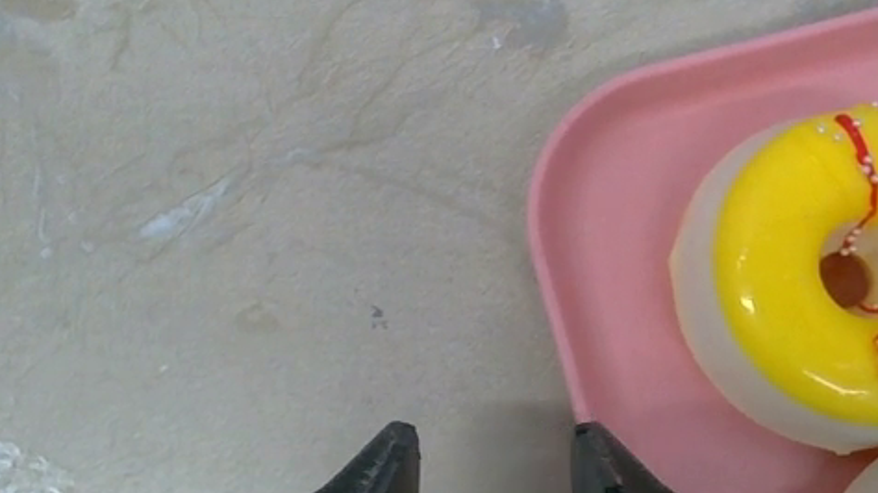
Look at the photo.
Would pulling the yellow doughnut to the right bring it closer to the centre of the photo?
no
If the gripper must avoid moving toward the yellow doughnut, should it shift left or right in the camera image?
left
